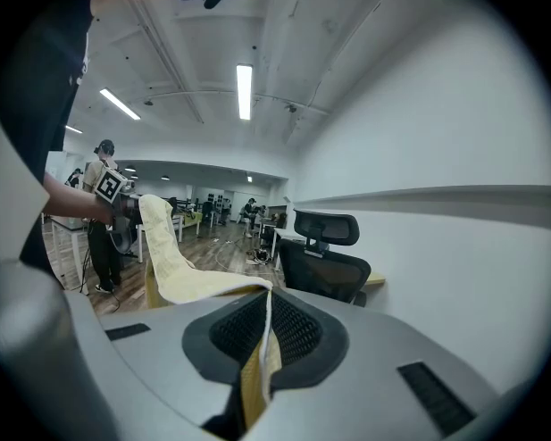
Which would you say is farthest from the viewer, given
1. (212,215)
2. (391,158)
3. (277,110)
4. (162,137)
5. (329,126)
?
(212,215)

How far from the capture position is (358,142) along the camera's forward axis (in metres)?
1.318

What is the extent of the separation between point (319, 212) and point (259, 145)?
368.3cm

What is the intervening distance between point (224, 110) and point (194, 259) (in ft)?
11.556

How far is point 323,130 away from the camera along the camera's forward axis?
2.217 metres

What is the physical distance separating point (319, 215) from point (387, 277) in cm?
102.1

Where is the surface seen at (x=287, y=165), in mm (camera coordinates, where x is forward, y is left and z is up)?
(3714, -336, 1578)

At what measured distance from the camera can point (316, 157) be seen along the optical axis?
8.134 ft

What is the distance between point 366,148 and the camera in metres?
1.194

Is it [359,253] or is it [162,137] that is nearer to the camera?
[359,253]

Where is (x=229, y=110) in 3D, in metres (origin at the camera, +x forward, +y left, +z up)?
(2.656, 1.118, 2.692)

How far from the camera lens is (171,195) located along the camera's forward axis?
4.876 meters

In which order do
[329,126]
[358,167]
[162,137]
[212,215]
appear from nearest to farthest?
[358,167] < [329,126] < [162,137] < [212,215]

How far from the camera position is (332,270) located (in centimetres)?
61.2

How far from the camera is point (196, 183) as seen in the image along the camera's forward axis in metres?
4.913

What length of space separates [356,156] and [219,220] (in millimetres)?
5333

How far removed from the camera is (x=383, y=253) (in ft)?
3.397

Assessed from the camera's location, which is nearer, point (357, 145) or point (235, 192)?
point (357, 145)

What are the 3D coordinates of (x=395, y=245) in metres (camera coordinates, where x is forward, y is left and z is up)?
(0.924, -1.020, -0.214)

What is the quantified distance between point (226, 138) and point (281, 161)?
1707mm

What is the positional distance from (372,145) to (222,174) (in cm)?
517.9

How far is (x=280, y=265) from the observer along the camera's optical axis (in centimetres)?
275.2

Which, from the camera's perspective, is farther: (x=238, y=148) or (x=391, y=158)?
(x=238, y=148)
